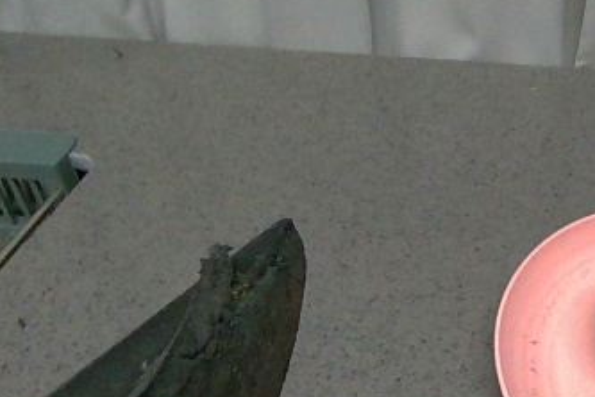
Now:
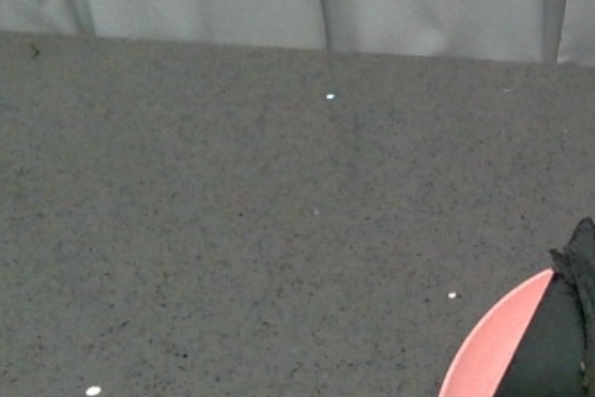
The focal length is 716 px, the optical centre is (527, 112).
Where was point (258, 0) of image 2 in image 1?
[316, 10]
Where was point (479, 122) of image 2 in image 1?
[511, 113]
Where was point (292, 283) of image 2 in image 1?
[363, 235]
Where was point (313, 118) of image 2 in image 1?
[367, 109]
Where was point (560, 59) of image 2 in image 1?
[577, 64]
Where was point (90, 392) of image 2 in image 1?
hidden
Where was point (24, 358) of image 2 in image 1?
[148, 289]
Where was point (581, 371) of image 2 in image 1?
on the gripper
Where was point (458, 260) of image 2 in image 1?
[500, 219]
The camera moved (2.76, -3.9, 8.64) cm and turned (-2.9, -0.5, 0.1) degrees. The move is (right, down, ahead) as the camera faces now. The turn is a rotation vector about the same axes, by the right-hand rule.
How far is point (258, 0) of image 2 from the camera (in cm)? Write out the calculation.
Same point in image 1: (316, 10)
Lens distortion: small
Without the rotation = (316, 10) rotated by (2.9, 0.5, -0.1) degrees = (321, -27)
Parallax in x = 321 - 258 = 63 px
Pixels from centre = 321 - 527 = -206 px
Depth = (focal length · move right - pixels from centre · move ahead) / parallax = (716 · 2.76 - (-206) · 8.64) / 63 = (1976.16 - (-1779.84)) / 63 = 3756 / 63 = 59.6 cm
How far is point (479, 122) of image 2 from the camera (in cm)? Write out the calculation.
Same point in image 1: (511, 113)
Lens distortion: small
Without the rotation = (511, 113) rotated by (2.9, 0.5, -0.1) degrees = (517, 77)
Parallax in y = 77 - 122 = -45 px
Pixels from centre = 77 - 112 = -35 px
Depth = (focal length · move down - pixels from centre · move ahead) / parallax = (716 · (-3.9) - (-35) · 8.64) / (-45) = (-2792.4 - (-302.4)) / (-45) = -2490 / (-45) = 55.3 cm
